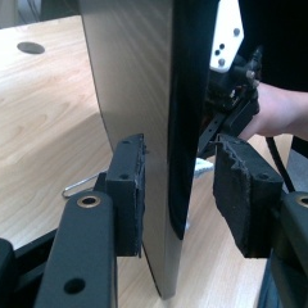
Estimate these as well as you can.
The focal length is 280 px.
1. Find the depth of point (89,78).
approximately 0.507 m
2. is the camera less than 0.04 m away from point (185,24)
no
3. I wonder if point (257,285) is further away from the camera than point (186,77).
yes
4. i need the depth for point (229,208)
approximately 0.093 m
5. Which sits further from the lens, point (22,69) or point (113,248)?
point (22,69)
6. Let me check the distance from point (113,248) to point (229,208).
approximately 0.047 m
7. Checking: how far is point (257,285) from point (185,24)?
approximately 0.310 m
